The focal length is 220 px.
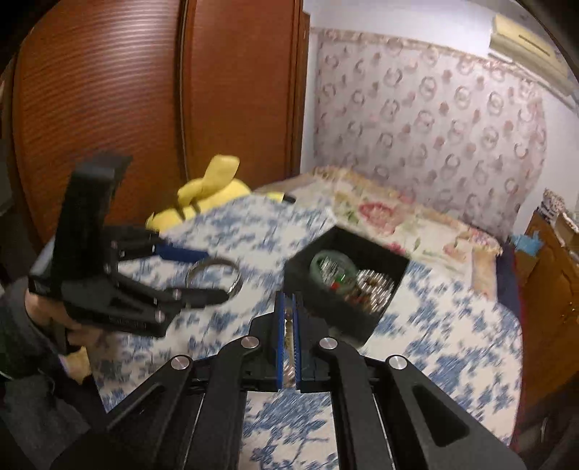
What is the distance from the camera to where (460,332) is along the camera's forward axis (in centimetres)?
23.3

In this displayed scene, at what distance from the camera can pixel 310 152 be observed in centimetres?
229.4

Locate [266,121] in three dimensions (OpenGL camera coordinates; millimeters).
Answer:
(-117, 670, -1091)

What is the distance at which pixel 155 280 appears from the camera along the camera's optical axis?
0.985 feet

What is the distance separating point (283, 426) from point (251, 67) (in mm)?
1242

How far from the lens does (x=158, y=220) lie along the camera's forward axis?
57.9 cm

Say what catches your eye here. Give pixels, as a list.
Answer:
- pearl necklace (287, 333)

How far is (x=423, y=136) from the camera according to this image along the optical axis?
4.968 feet

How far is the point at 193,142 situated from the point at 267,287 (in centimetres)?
78.9

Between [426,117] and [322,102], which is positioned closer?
[426,117]

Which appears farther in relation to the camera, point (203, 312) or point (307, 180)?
point (307, 180)

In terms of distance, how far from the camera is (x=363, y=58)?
56.41 inches

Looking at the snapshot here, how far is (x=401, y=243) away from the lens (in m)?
0.892

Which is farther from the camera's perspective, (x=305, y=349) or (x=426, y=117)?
(x=426, y=117)

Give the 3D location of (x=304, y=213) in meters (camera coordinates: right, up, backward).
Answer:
(0.034, 0.064, -0.476)

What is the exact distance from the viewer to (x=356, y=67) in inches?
60.10

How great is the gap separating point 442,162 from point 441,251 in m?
1.174

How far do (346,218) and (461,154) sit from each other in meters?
1.403
